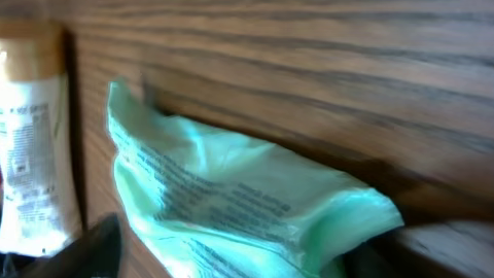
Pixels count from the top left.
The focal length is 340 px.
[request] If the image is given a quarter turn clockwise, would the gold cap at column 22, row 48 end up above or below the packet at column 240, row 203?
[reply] Above
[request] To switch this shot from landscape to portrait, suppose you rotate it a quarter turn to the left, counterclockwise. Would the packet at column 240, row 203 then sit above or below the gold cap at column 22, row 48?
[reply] Above
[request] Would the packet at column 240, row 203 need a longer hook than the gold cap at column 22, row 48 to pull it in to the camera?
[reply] No
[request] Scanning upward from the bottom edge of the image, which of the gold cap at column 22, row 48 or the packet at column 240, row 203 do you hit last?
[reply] The gold cap
